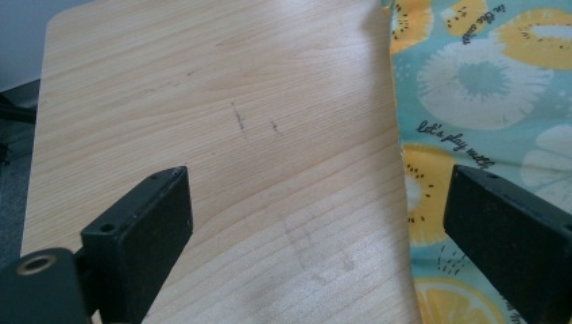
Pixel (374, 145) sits 18.3 centimeters from the camera.
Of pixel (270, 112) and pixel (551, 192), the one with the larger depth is pixel (270, 112).
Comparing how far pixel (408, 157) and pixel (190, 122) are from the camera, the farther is pixel (190, 122).
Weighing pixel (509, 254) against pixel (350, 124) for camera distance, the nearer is pixel (509, 254).
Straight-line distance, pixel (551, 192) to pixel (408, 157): 6.7 centimeters.
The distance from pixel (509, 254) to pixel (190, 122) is 19.8 centimeters.
